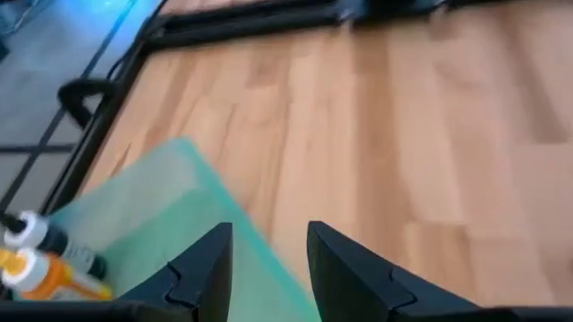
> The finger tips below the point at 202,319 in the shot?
No
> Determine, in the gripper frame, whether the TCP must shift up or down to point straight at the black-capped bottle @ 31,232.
Down
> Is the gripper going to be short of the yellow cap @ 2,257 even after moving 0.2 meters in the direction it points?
No
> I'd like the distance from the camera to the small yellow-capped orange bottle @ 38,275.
0.244 meters
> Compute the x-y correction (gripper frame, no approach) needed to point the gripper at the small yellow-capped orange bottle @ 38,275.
Left by 0.155 meters; down by 0.093 meters
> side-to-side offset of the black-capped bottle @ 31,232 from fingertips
Left by 0.170 meters
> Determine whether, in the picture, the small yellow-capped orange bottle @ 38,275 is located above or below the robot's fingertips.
Below
